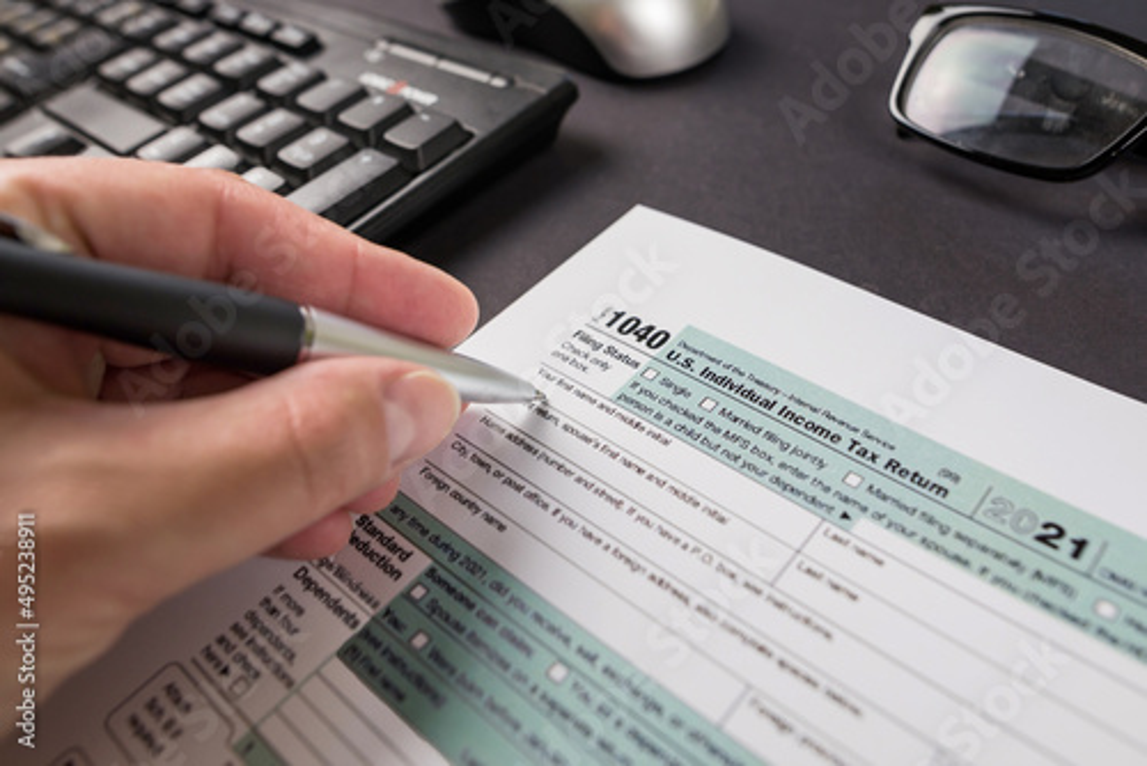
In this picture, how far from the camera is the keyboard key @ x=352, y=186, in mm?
about 333mm
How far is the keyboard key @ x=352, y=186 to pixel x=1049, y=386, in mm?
about 175mm
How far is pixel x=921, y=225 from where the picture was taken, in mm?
about 339mm
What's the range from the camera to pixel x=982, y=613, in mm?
about 251mm
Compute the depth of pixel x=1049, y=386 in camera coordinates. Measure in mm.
about 287mm
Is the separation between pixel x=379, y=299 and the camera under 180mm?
nope
